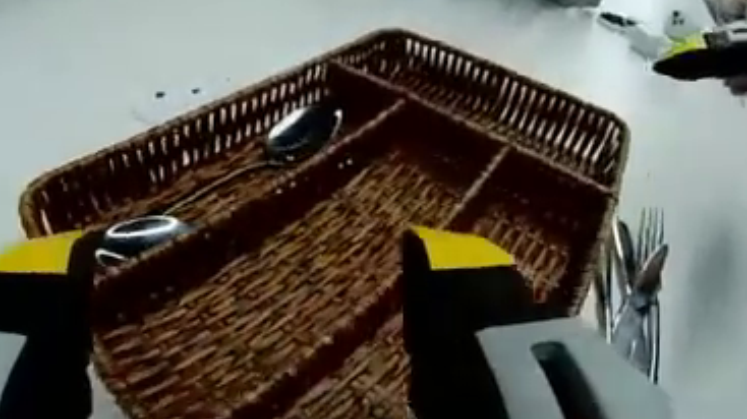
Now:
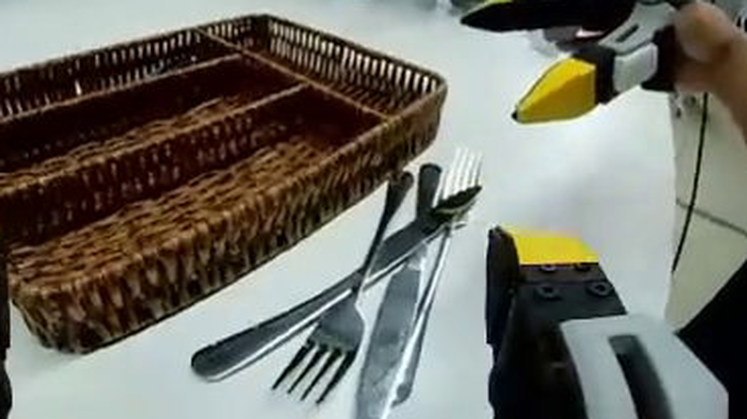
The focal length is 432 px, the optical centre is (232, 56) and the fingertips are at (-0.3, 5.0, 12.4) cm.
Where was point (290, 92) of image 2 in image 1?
[495, 161]
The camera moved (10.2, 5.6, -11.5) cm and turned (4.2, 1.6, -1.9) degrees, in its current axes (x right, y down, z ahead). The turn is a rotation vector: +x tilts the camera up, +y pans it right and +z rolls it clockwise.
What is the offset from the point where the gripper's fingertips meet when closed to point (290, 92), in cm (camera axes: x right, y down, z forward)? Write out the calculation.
Same point in image 1: (495, 161)
Lens distortion: too large to triangulate
Depth ≈ 32.5 cm
Right of the camera = (x − centre x) × depth ÷ focal length = (290 − 232) × 32.5 ÷ 432 = 4.4 cm
Down from the camera = (y − centre y) × depth ÷ focal length = (92 − 56) × 32.5 ÷ 432 = 2.7 cm
From the fingertips = (right, down, depth) − fingertips = (4.4, 2.7, 32.5) − (-0.3, 5.0, 12.4) = (4.7, -2.3, 20.1) cm
Between the fingers? no
